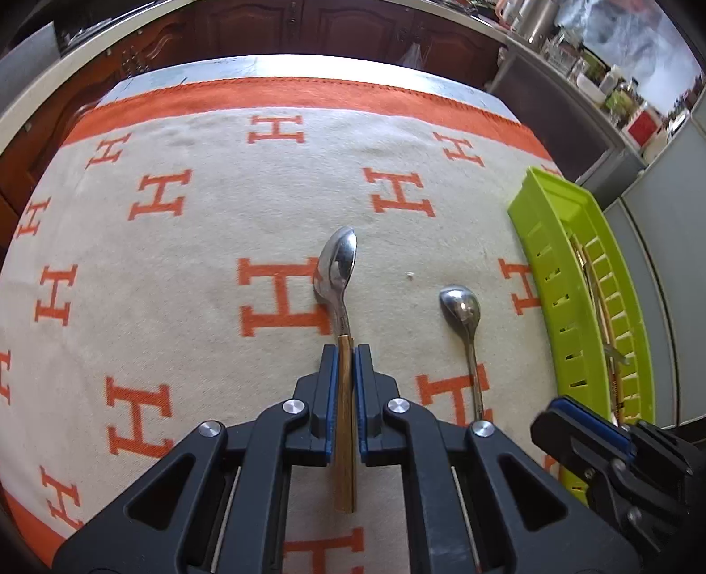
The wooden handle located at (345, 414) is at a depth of 111 millimeters.
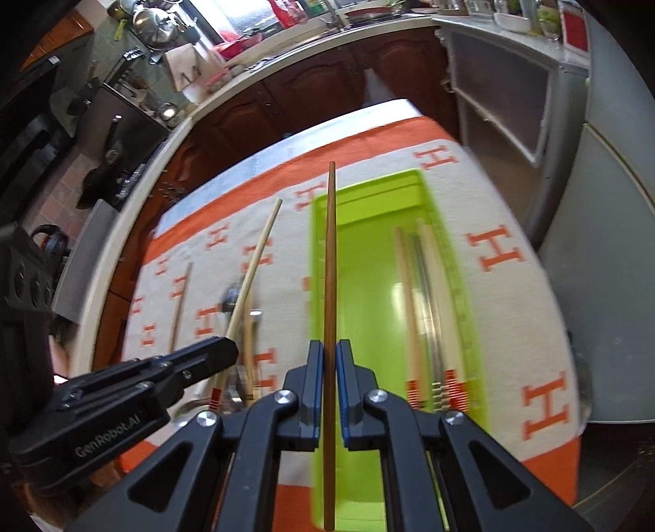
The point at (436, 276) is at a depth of 206 millimeters.
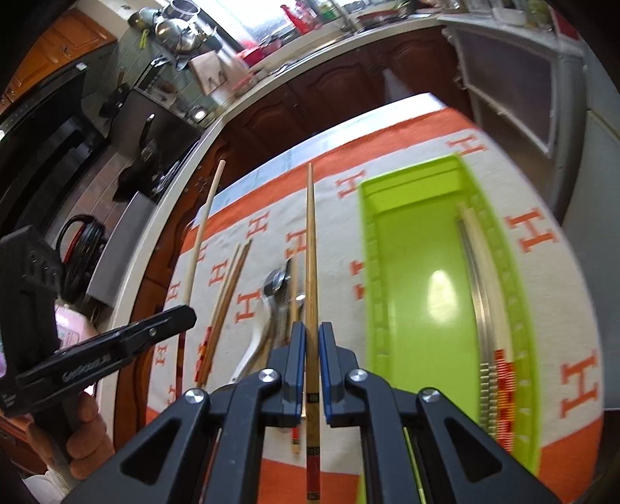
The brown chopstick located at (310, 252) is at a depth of 144 millimeters.
